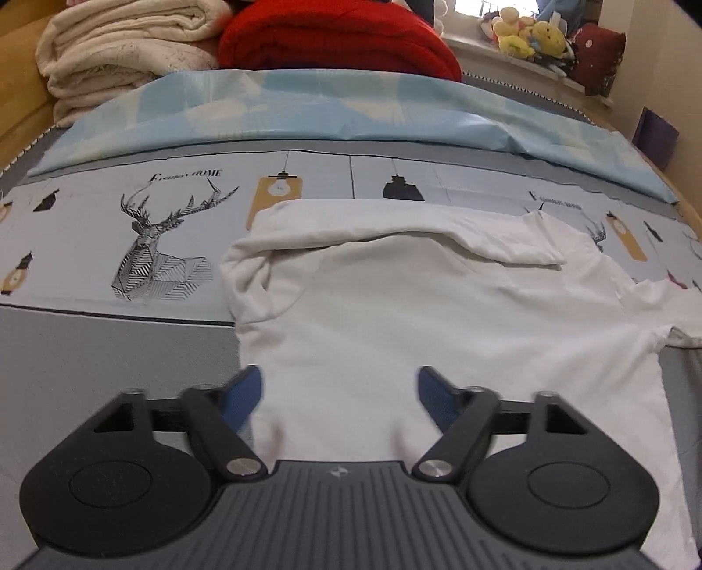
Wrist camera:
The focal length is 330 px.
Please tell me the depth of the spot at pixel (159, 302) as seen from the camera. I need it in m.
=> Looks like 0.294 m.
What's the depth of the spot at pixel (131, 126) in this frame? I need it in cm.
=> It's roughly 53.1 cm from the lens.
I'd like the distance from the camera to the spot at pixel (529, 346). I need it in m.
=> I'd estimate 0.282 m.
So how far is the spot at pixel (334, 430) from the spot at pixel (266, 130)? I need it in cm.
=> Roughly 50.0 cm.
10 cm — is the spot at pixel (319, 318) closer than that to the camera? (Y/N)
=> N.
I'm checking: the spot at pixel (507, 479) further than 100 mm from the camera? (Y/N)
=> N.
